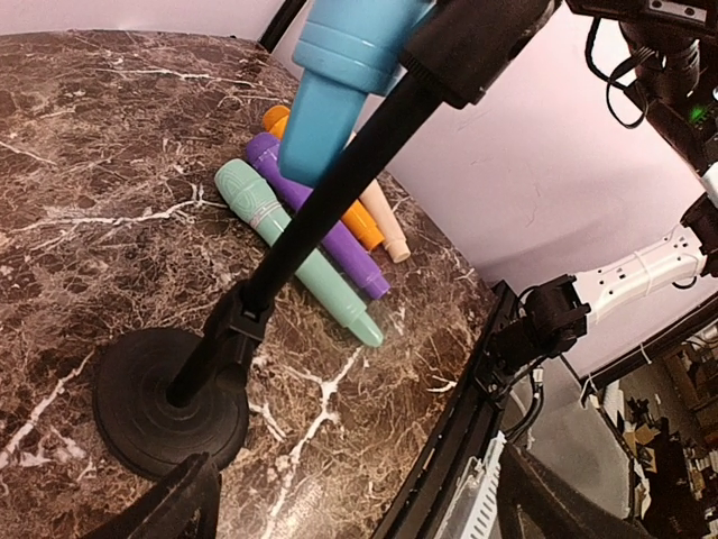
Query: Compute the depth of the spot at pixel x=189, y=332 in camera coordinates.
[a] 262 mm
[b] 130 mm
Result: a
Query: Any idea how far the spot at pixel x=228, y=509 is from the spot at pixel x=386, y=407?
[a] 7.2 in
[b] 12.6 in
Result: a
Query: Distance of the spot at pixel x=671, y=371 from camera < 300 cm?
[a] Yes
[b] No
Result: b
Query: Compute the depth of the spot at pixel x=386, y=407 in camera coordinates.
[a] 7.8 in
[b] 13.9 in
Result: b
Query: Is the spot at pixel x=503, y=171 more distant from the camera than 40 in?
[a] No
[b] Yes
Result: a
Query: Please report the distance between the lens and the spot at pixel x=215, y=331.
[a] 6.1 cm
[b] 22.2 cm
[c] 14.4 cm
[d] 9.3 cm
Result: c
